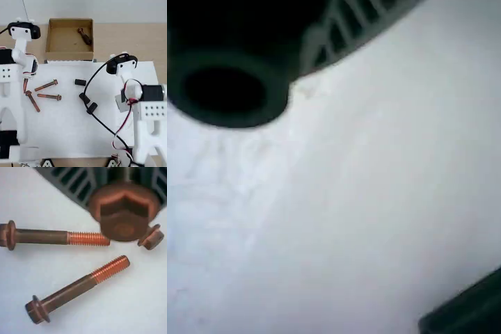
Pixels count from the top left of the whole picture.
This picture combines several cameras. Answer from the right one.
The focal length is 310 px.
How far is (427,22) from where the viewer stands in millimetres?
209

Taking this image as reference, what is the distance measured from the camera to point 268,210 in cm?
24.3

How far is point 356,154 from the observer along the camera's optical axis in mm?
230

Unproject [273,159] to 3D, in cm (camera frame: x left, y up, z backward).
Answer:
(4.4, 0.6, -23.4)

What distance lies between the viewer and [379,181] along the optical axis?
0.234 meters

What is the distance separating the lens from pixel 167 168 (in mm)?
239

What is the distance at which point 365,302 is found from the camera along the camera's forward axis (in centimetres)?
25.5

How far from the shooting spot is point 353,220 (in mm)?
241

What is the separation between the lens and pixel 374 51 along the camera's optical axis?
0.215 metres

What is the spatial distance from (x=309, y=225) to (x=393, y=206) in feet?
0.217

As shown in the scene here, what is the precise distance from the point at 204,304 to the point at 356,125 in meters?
0.186

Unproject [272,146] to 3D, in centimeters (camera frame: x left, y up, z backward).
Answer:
(4.4, 1.5, -23.2)

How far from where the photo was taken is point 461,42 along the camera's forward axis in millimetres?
209

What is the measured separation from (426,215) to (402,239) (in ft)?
0.088

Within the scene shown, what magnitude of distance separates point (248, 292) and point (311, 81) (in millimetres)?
172

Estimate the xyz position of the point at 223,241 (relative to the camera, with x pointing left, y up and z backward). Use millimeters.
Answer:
(84, -57, -250)

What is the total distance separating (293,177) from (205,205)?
69 millimetres

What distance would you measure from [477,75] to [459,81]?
1.3cm
